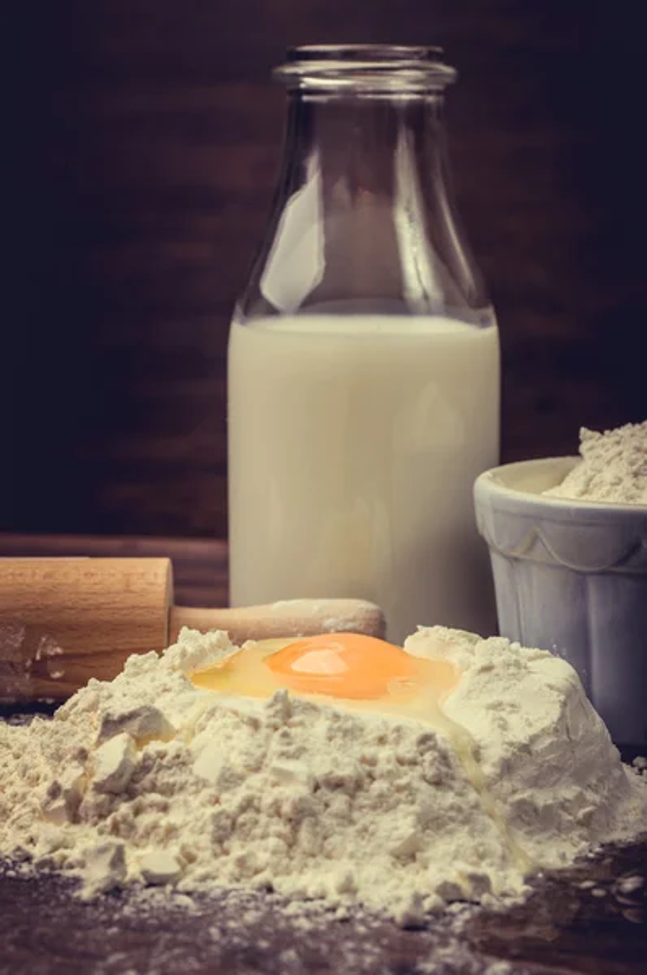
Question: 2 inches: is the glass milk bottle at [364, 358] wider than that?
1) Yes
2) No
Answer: 1

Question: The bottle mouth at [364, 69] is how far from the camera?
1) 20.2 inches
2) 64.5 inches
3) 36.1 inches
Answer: 3

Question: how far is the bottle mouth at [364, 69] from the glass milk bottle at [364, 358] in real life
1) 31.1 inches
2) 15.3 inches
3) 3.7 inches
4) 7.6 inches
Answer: 3

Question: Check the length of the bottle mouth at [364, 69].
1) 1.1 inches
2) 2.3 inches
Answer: 2

